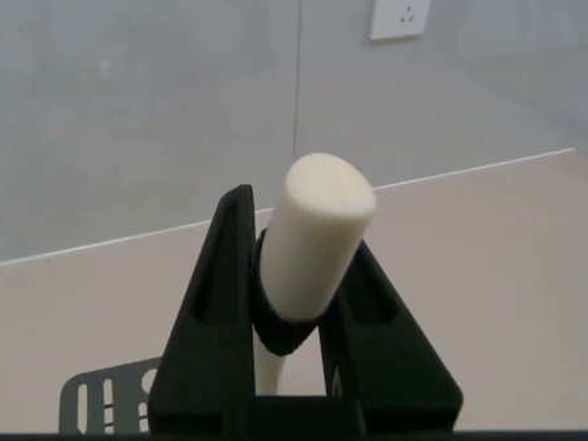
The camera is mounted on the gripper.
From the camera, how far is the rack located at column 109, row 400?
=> It's 23.7 cm away.
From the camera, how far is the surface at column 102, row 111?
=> It's 51.7 cm away.
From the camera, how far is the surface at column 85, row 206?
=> It's 58.9 cm away.
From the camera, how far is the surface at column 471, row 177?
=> It's 81.1 cm away.
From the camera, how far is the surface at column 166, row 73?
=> It's 52.0 cm away.
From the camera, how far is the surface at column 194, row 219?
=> It's 67.8 cm away.
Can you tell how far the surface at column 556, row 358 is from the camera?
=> The depth is 51.8 cm.
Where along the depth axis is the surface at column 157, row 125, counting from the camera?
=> Roughly 55.6 cm.
